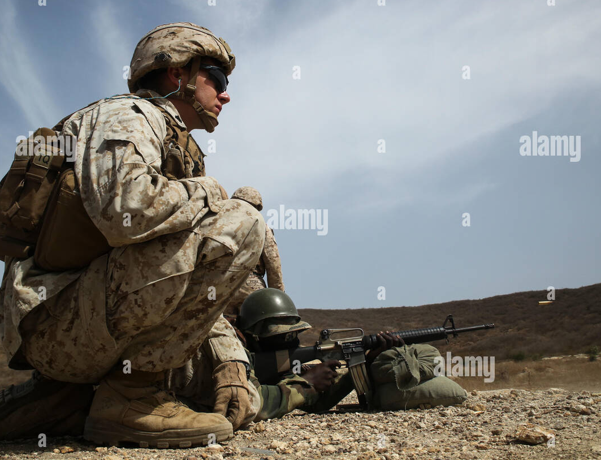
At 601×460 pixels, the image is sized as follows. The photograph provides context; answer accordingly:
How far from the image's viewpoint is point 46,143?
2670mm

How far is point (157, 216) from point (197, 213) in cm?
25

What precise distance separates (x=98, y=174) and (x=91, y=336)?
828 millimetres

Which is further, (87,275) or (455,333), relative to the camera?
(455,333)

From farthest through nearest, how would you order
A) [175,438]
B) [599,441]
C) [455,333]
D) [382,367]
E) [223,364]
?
1. [455,333]
2. [382,367]
3. [223,364]
4. [175,438]
5. [599,441]

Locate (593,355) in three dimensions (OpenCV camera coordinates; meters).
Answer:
(4.87, 2.08, 8.51)

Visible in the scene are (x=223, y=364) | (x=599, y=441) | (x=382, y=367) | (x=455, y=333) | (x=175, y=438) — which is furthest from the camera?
(x=455, y=333)

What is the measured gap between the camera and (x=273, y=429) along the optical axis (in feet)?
11.0

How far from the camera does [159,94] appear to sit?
3469 millimetres

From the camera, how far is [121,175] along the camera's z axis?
247cm

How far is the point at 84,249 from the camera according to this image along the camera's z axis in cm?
268

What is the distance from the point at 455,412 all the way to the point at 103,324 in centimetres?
267

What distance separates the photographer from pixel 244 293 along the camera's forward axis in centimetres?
662

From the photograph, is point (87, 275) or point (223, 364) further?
point (223, 364)

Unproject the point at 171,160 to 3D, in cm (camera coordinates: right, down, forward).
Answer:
(-73, -39, 291)

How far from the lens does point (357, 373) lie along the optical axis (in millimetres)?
4596

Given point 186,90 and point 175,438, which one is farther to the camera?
point 186,90

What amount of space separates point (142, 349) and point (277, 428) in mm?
1189

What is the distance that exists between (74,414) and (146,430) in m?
0.73

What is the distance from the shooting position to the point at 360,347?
16.4 feet

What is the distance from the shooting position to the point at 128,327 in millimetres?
2634

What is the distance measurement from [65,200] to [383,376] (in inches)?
119

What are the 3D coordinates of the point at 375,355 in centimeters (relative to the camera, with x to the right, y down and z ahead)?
(71, 118, 482)
